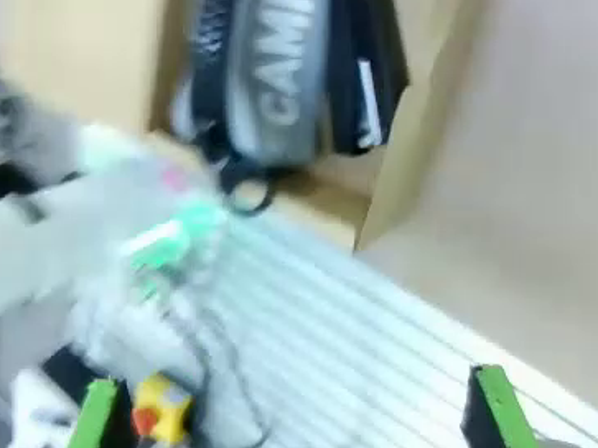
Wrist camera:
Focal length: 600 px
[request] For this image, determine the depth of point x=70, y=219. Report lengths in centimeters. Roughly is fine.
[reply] Around 62 centimeters
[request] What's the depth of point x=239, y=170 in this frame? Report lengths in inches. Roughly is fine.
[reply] Around 15 inches
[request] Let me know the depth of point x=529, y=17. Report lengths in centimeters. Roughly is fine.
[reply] Around 34 centimeters
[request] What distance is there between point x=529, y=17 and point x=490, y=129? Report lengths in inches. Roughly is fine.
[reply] Around 3 inches
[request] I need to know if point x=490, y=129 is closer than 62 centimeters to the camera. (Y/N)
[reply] Y
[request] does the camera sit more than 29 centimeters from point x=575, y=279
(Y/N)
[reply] Y
